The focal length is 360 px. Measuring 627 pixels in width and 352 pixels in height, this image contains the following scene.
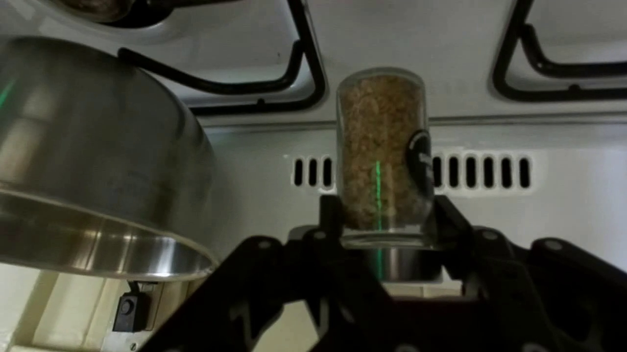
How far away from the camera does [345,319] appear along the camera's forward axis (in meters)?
0.08

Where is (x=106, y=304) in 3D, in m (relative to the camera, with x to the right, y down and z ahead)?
(-0.221, 0.134, 0.379)

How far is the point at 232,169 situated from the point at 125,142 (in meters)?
0.13

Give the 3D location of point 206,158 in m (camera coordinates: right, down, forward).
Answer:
(-0.060, -0.010, 0.200)

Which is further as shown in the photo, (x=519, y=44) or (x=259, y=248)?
(x=519, y=44)

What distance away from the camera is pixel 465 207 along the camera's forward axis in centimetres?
23.6

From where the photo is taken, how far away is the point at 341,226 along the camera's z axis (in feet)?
0.47

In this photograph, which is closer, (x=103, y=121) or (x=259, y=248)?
(x=259, y=248)

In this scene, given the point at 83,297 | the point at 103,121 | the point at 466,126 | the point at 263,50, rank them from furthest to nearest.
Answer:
the point at 83,297 > the point at 466,126 > the point at 263,50 > the point at 103,121

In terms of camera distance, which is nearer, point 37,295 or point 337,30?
point 337,30

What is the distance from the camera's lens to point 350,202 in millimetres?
154

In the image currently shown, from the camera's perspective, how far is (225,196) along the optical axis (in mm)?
277

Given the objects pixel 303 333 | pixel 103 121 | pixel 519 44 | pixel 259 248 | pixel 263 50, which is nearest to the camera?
pixel 259 248

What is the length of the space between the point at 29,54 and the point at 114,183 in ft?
0.21

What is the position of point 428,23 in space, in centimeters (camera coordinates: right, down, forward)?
(5.7, -7.8, 18.3)

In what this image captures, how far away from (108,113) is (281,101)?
0.13m

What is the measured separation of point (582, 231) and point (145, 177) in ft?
0.81

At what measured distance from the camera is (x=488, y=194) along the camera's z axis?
0.768ft

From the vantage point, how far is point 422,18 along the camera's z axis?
0.18 metres

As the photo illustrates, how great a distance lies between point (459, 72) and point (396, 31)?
0.05 m

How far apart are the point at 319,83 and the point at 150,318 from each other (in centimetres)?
28.3

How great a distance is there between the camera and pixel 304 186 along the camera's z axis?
26.1cm

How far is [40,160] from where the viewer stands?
0.12 meters
